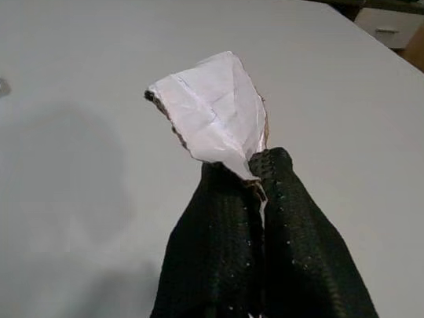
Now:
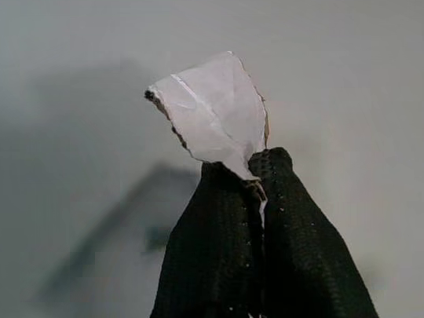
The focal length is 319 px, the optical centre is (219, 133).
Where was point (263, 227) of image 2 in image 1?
on the gripper
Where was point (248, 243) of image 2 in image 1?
on the gripper
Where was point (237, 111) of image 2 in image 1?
moved
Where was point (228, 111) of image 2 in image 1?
moved
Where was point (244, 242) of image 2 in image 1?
on the gripper
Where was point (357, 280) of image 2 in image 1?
on the gripper
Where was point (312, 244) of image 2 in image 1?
on the gripper
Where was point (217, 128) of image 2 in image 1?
moved
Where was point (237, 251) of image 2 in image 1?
on the gripper
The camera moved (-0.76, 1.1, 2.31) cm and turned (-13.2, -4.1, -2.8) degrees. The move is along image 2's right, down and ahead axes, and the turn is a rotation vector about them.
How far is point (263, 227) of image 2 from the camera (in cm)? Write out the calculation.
In image 1: it moves with the camera, so can't triangulate
Depth: about 6.8 cm
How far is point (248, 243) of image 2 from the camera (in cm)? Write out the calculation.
In image 1: it moves with the camera, so can't triangulate
Depth: about 6.2 cm
